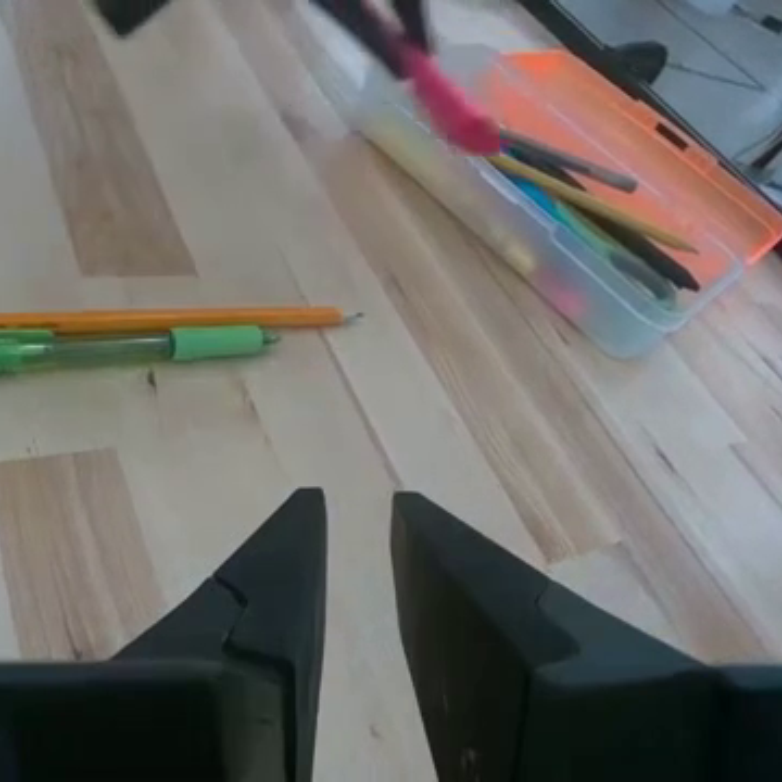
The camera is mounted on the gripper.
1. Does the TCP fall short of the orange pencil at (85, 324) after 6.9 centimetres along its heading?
yes
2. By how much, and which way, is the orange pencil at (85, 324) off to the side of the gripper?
Approximately 8.0 centimetres to the left.
